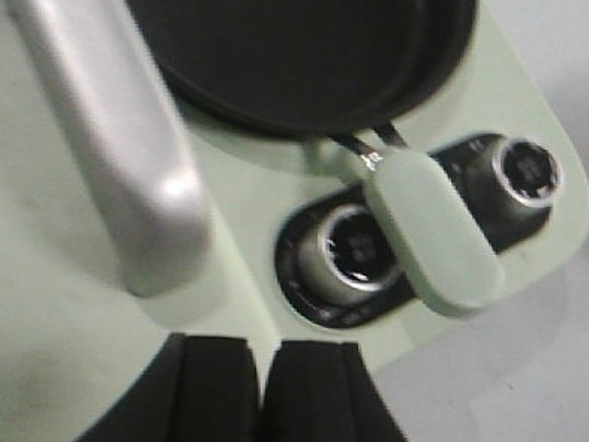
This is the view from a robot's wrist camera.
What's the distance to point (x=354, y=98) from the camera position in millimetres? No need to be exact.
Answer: 301 millimeters
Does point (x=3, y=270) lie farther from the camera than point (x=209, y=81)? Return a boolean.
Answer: false
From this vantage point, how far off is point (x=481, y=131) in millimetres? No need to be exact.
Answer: 322 millimeters
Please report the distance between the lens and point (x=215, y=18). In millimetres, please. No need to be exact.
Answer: 298 millimeters
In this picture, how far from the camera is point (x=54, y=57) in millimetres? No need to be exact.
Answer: 166 millimeters
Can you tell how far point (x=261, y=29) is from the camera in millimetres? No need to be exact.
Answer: 304 millimeters
